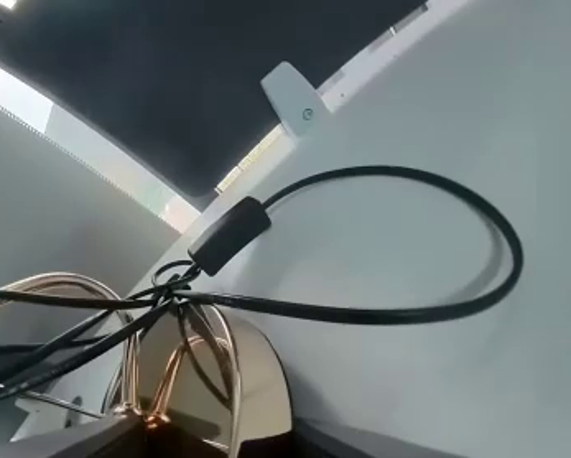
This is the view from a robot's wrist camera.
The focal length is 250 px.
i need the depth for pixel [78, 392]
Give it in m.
0.198 m

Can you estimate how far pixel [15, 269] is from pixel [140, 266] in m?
0.254 m

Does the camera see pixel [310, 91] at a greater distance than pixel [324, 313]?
Yes

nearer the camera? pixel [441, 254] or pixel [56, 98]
Pixel [441, 254]

